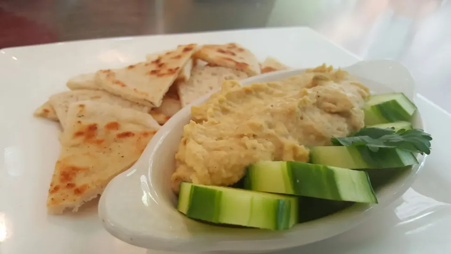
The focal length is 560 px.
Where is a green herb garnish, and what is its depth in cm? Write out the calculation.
Position in the image: (388, 139)
Opposite edges: (331, 138), (430, 140)
Apparent size = sqrt((430 - 331)**2 + (140 - 138)**2) = 99 px
True size ~ 4.0 cm
Distance = focal length * true size / apparent size = 560 * 4.0 / 99 = 22.6 cm
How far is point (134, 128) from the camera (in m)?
0.290
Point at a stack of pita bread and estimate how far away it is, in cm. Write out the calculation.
Position in the image: (132, 113)
Opposite edges: (49, 188), (235, 43)
Apparent size = sqrt((235 - 49)**2 + (188 - 43)**2) = 236 px
True size ~ 13.0 cm
Distance = focal length * true size / apparent size = 560 * 13.0 / 236 = 30.8 cm
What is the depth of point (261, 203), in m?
0.197
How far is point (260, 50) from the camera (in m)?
0.426
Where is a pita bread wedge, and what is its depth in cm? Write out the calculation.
Position in the image: (96, 151)
Opposite edges: (48, 210), (130, 109)
Apparent size = sqrt((130 - 48)**2 + (210 - 109)**2) = 130 px
True size ~ 6.4 cm
Distance = focal length * true size / apparent size = 560 * 6.4 / 130 = 27.6 cm
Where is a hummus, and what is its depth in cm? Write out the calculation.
Position in the image: (266, 124)
Opposite edges: (176, 158), (365, 87)
Apparent size = sqrt((365 - 176)**2 + (158 - 87)**2) = 202 px
True size ~ 8.4 cm
Distance = focal length * true size / apparent size = 560 * 8.4 / 202 = 23.3 cm
